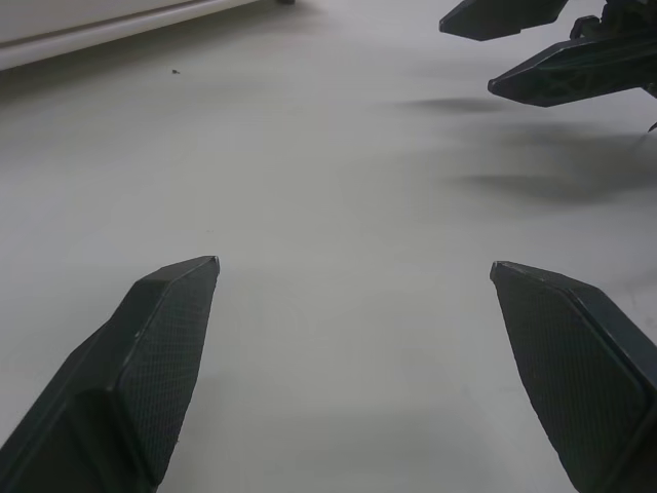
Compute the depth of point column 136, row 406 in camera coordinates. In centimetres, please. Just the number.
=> 6.0
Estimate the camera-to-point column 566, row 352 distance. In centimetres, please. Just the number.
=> 7.1
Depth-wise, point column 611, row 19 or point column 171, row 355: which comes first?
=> point column 171, row 355
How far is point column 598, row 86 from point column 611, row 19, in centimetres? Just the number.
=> 3.2
